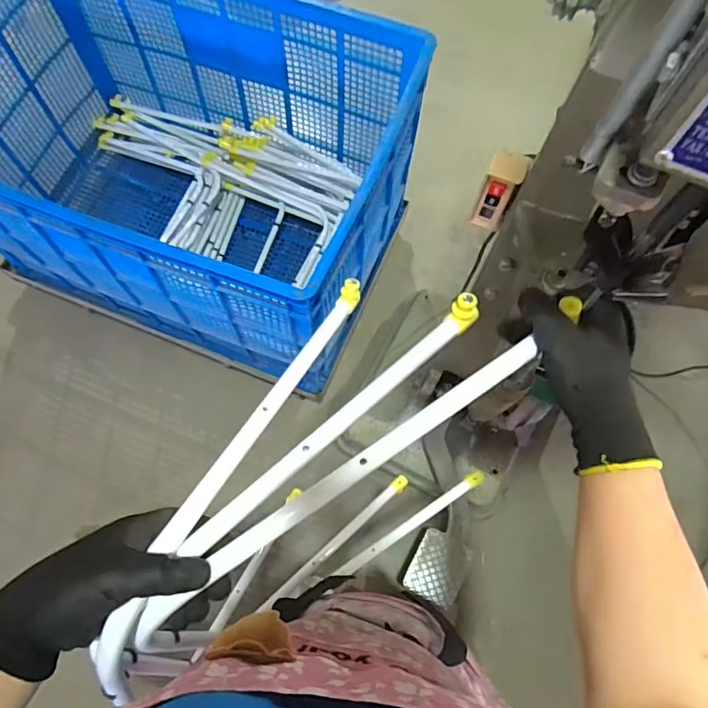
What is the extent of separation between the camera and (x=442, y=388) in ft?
4.146

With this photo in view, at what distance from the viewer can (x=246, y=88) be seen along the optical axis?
4.750 feet

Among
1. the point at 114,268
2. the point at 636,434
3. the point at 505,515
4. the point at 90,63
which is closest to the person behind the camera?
the point at 636,434

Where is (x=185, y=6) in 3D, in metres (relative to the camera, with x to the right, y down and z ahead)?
(-0.413, -0.829, 1.274)

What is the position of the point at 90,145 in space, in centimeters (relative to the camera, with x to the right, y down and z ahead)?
(-83.8, -64.6, 159.9)

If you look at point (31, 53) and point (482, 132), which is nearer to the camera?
point (31, 53)

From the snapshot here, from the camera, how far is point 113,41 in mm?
1437

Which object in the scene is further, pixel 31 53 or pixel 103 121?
pixel 103 121

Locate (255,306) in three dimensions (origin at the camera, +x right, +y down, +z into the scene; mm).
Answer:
(-210, -94, 1050)

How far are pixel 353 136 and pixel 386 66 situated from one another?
9.63 inches

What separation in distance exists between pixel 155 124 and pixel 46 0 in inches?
14.41

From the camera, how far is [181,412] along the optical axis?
4.729ft

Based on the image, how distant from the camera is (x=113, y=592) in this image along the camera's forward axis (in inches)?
10.90

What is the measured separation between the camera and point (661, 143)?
0.694 ft

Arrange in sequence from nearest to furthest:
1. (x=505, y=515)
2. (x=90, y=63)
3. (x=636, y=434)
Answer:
(x=636, y=434), (x=505, y=515), (x=90, y=63)

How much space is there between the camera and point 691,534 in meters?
1.446

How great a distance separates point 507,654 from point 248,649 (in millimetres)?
1283

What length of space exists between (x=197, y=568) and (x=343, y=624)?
122 millimetres

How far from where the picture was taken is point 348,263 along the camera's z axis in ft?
3.535

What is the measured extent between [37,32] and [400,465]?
1.459 meters

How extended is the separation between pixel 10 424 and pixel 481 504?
143.4 centimetres

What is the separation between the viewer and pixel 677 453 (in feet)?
4.796

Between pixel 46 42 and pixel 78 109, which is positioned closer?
pixel 46 42
